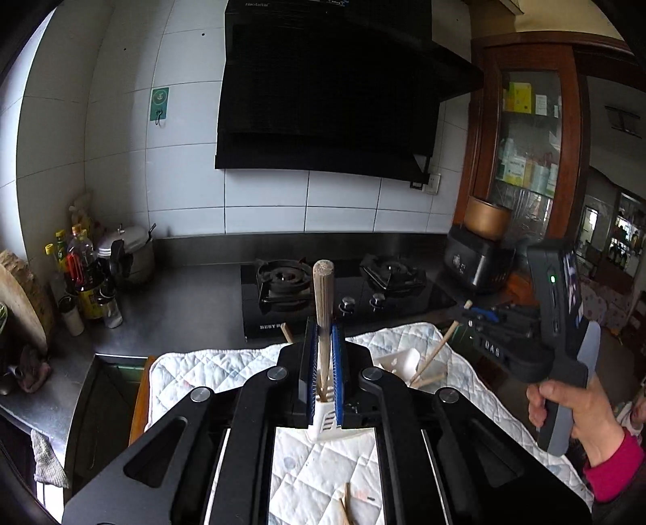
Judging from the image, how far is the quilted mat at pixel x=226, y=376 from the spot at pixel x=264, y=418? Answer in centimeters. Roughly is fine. As the crow flies, the quilted mat at pixel x=226, y=376 to the spot at pixel x=264, y=418 is 48 centimetres.
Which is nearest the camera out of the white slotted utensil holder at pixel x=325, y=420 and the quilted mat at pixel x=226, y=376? The white slotted utensil holder at pixel x=325, y=420 and the quilted mat at pixel x=226, y=376 differ in depth, and the closer of them is the white slotted utensil holder.
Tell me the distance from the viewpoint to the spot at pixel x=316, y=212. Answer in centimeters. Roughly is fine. The spot at pixel x=316, y=212 appears at a camera distance of 103 centimetres.
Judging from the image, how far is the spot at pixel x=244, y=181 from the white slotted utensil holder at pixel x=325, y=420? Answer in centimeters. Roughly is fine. Measured point to point, the spot at pixel x=244, y=181 and the white slotted utensil holder at pixel x=325, y=420 are 84 centimetres apart.
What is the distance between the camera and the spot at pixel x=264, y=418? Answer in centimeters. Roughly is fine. Looking through the camera, the spot at pixel x=264, y=418 is about 6 centimetres away.
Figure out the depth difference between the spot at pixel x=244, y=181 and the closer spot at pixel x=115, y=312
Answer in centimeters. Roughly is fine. The depth of the spot at pixel x=244, y=181 exceeds that of the spot at pixel x=115, y=312 by 36 centimetres.
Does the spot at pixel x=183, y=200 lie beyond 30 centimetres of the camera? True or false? True.
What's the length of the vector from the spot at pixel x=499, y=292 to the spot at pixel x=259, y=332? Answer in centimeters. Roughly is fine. The 3D distance between the spot at pixel x=499, y=292 and the spot at pixel x=259, y=332 comes to 104 centimetres.
